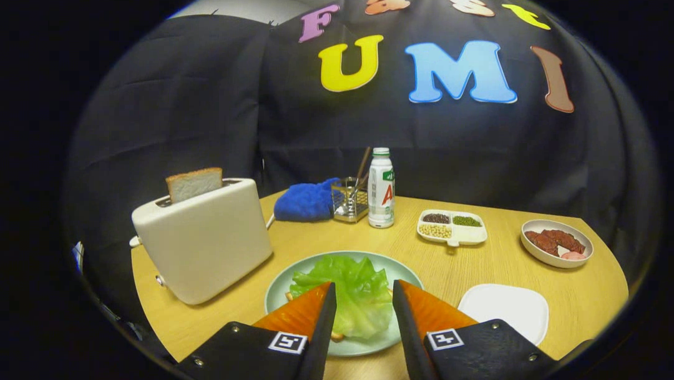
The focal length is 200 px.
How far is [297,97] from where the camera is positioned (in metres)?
0.855

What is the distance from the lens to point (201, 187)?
0.981 feet

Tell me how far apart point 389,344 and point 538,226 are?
476mm

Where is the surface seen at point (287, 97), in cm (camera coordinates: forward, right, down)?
(88.5, -25.5, -51.8)

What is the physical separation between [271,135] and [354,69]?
569mm

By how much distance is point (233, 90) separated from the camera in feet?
2.845

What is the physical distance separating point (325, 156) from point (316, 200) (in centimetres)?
36.5

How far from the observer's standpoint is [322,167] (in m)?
0.875

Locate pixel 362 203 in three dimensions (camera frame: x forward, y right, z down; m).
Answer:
(0.530, 0.066, 0.040)

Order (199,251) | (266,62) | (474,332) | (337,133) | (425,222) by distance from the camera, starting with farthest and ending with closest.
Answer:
(266,62), (337,133), (425,222), (199,251), (474,332)

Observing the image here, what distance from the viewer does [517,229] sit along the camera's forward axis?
351mm

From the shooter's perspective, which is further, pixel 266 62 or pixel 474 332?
pixel 266 62

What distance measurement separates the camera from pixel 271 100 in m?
0.947

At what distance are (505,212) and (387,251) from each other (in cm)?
41.4

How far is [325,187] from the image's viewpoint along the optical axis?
599 millimetres

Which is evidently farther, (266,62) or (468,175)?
(266,62)

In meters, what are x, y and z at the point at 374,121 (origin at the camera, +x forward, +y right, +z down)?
(0.684, 0.125, -0.282)

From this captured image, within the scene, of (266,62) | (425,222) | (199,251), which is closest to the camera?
(199,251)

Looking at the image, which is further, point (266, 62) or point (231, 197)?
point (266, 62)

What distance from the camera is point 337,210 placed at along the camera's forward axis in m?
0.533

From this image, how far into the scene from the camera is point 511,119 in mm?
406

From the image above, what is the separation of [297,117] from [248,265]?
0.780 metres

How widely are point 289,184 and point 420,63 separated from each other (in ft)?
2.797
